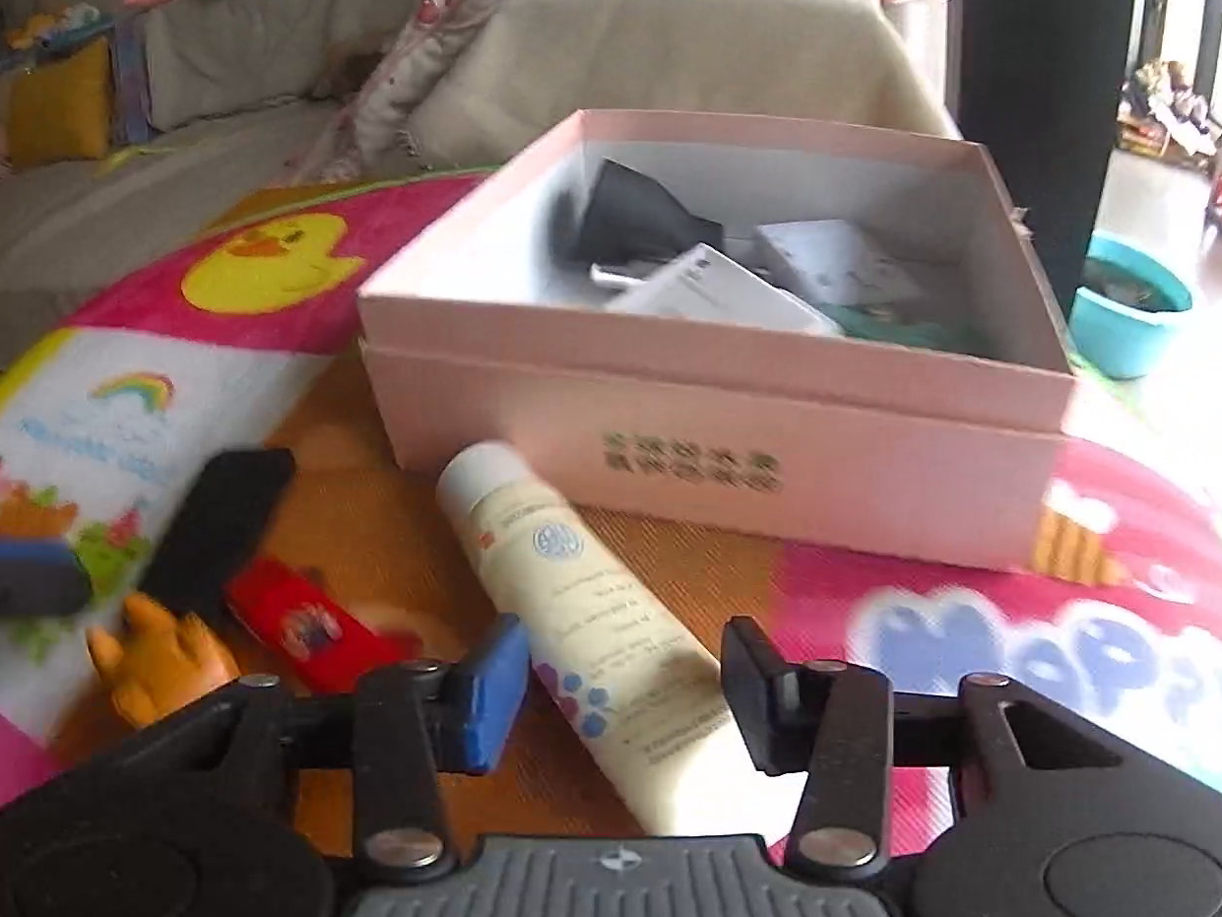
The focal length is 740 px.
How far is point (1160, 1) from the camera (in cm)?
215.5
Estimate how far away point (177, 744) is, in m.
0.068
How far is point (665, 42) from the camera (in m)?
0.396
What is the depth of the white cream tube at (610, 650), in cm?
14.9
